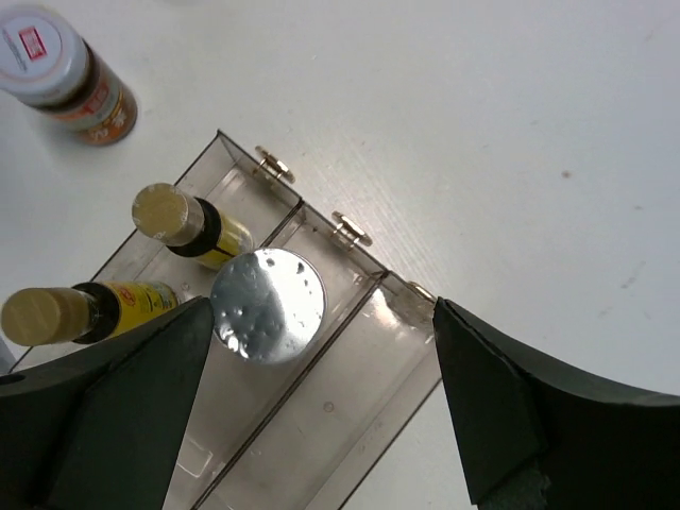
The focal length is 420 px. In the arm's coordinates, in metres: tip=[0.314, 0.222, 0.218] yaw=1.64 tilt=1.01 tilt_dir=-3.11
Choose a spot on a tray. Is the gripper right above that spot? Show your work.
Tray: pixel (289, 436)
Where the gripper would land: (320, 308)
Error right in the picture ≈ -0.021 m
Error up in the picture ≈ -0.105 m
Picture right, in the arm's axes = (cos(yaw), sin(yaw)) = (cos(1.64), sin(1.64)) = (-0.069, 0.998)
Picture up, in the arm's axes = (-sin(yaw), cos(yaw)) = (-0.998, -0.069)
Move = error right * picture right + error up * picture up = -0.021 * (-0.069, 0.998) + (-0.105) * (-0.998, -0.069) = (0.106, -0.014) m
New position = tip + move = (0.314, 0.222) + (0.106, -0.014) = (0.420, 0.208) m
Length of the move = sqrt(0.106^2 + (-0.014)^2) = 0.107 m
Lined up (within 0.02 m)? 0.107 >= 0.02, so no
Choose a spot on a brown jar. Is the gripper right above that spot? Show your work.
Brown jar: pixel (50, 69)
Where the gripper would land: (320, 308)
Error right in the picture ≈ -0.175 m
Error up in the picture ≈ 0.150 m
Picture right, in the arm's axes = (cos(yaw), sin(yaw)) = (cos(1.64), sin(1.64)) = (-0.069, 0.998)
Picture up, in the arm's axes = (-sin(yaw), cos(yaw)) = (-0.998, -0.069)
Move = error right * picture right + error up * picture up = -0.175 * (-0.069, 0.998) + 0.150 * (-0.998, -0.069) = (-0.138, -0.185) m
New position = tip + move = (0.314, 0.222) + (-0.138, -0.185) = (0.176, 0.037) m
Length of the move = sqrt((-0.138)^2 + (-0.185)^2) = 0.231 m
Lined up (within 0.02 m)? 0.231 >= 0.02, so no
